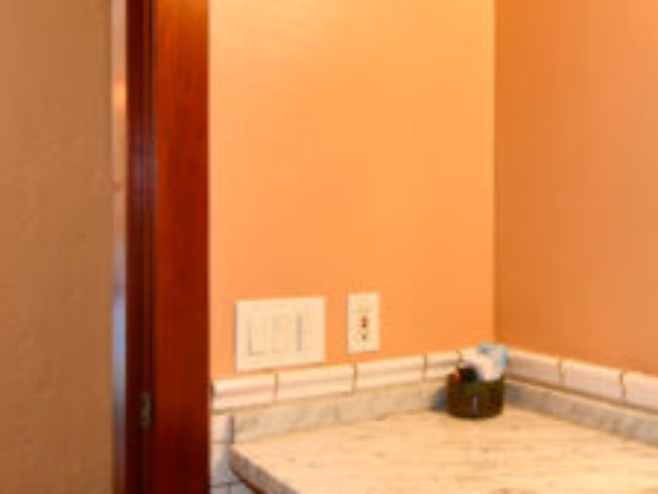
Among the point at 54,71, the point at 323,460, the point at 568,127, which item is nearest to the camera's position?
the point at 323,460

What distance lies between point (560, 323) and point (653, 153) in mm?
360

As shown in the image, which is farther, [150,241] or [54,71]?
[54,71]

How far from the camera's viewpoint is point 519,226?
162cm

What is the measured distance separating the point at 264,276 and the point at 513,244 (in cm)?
50

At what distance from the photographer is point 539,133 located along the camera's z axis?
5.15 ft

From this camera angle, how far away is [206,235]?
1394mm

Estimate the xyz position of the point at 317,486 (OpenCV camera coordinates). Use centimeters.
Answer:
(-1, 32, 115)

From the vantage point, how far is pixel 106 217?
8.93 feet

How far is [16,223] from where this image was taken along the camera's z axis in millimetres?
2585

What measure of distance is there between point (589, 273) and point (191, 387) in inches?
27.1

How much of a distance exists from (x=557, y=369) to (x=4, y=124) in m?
1.75

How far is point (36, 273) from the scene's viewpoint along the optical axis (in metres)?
2.61

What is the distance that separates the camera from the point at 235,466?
1.37 metres

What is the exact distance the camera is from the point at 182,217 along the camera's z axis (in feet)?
4.50

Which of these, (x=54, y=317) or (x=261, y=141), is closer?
(x=261, y=141)

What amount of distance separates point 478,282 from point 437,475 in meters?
0.58

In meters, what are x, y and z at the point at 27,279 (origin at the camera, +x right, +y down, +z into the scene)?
(-0.82, 0.10, 2.60)

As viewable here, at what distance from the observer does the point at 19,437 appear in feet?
8.40

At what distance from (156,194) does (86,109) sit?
143 centimetres

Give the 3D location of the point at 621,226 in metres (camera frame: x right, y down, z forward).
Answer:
(0.50, -0.04, 1.40)

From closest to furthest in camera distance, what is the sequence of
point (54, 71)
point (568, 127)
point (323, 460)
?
point (323, 460) < point (568, 127) < point (54, 71)
